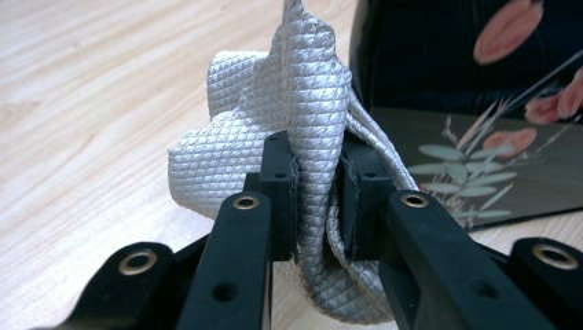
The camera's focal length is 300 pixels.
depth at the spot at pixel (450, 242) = 0.059 meters.
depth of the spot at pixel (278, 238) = 0.082 meters.
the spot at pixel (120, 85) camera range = 0.233 meters.
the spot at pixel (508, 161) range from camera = 0.131 meters.
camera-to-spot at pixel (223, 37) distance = 0.258 meters.
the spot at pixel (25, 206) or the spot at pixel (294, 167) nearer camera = The spot at pixel (294, 167).
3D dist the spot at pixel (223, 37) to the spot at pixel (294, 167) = 0.212 meters.
